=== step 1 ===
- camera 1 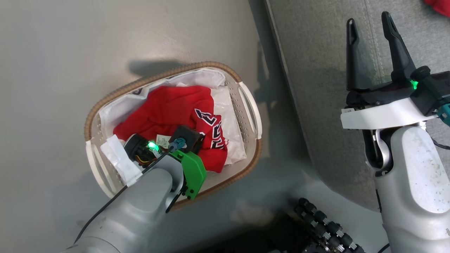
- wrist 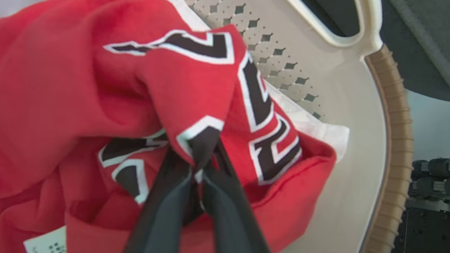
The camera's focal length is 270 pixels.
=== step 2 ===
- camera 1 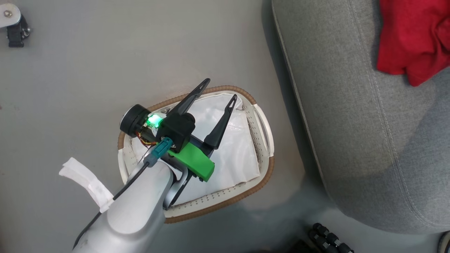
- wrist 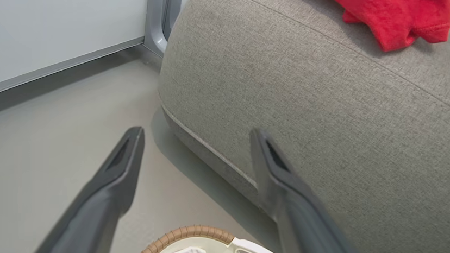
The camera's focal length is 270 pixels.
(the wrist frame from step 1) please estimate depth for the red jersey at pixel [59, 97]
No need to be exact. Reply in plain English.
Depth: 89 mm.
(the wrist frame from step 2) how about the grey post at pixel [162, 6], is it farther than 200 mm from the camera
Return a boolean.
True
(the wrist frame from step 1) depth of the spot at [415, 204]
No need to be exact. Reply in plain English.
The depth is 363 mm.
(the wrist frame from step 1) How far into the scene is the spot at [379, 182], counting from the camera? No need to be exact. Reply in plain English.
Approximately 154 mm.
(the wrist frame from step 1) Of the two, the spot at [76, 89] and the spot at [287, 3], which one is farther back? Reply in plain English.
I'd go with the spot at [287, 3].
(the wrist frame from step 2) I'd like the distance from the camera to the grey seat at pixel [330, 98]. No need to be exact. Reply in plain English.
285 mm or so.
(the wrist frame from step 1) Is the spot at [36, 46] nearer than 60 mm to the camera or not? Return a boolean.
False
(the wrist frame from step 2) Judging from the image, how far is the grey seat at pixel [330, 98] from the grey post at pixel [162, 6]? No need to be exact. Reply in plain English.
I get 493 mm.
